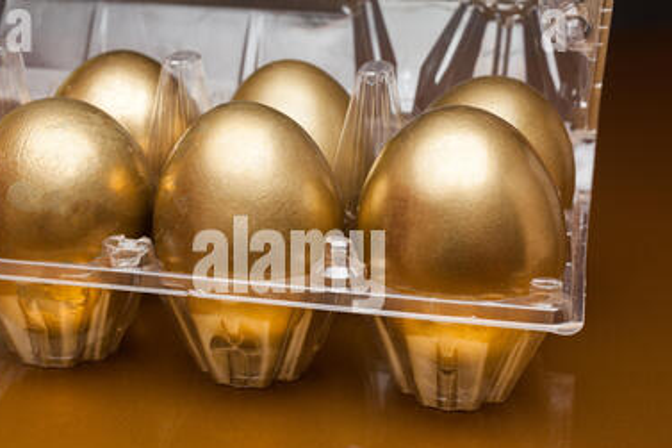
How much jaw opening does the shiny gold egg @ (462,248) require? Give it in millimeters. Answer in JSON. Answer: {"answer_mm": 43}
How long is it, the shiny gold egg @ (462,248)? Give it in millimeters. Answer in JSON. Answer: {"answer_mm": 62}
From the camera, how far is the shiny gold egg @ (462,248)? Give it in millimeters. Answer in JSON. Answer: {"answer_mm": 419}
